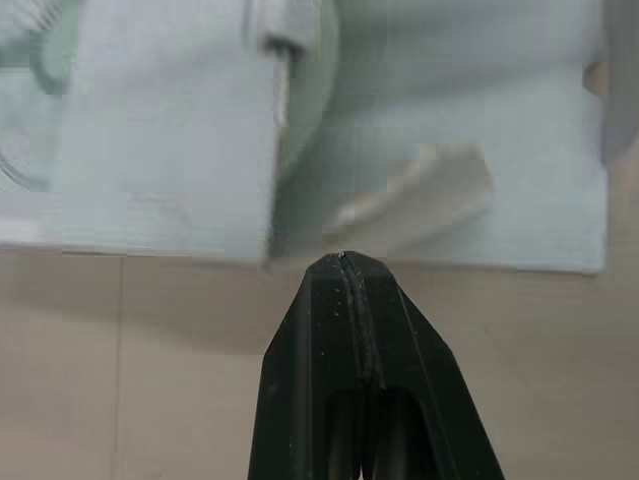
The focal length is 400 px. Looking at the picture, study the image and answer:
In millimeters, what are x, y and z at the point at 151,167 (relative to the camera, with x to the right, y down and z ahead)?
(-48, -21, 115)

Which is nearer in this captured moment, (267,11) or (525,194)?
(267,11)

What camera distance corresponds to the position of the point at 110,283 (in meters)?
0.243

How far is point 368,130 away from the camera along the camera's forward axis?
0.182m

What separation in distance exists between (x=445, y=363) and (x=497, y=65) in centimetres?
14.4

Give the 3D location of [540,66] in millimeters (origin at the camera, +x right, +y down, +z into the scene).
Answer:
(87, -68, 155)

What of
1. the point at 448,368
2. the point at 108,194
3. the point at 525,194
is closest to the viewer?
the point at 448,368

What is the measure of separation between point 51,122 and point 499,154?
166 millimetres

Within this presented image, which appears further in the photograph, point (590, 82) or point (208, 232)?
point (590, 82)

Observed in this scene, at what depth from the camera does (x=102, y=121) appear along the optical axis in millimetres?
128

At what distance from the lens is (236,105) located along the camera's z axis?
0.338ft

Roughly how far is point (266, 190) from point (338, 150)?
0.097m

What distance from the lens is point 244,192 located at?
0.100 meters

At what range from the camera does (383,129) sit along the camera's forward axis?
7.05 inches

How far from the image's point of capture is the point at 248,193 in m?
0.099

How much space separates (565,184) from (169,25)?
0.144 m

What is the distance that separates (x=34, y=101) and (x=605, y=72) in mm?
210

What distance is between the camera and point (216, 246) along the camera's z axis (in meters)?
0.102

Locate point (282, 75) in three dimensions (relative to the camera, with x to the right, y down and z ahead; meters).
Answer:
(-0.009, -0.040, 0.098)

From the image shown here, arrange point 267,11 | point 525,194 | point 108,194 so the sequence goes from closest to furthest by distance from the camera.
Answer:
point 267,11
point 108,194
point 525,194

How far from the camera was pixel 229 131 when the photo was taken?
10.3 centimetres

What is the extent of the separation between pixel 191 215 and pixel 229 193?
0.043 ft

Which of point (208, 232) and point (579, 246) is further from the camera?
point (579, 246)
